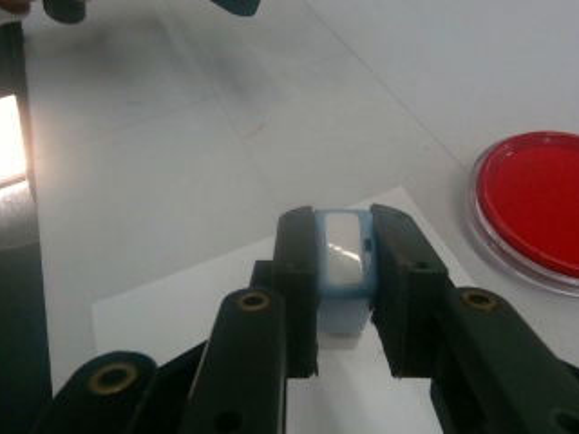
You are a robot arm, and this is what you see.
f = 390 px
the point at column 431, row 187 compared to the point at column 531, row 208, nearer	the point at column 531, row 208
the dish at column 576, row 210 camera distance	15.8cm
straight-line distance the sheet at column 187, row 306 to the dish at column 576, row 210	16.7cm
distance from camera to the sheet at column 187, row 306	16.4cm
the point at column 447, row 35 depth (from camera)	25.5cm
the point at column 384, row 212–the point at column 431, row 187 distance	10.3cm
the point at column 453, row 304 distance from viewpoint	6.8cm
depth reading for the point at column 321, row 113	22.3cm
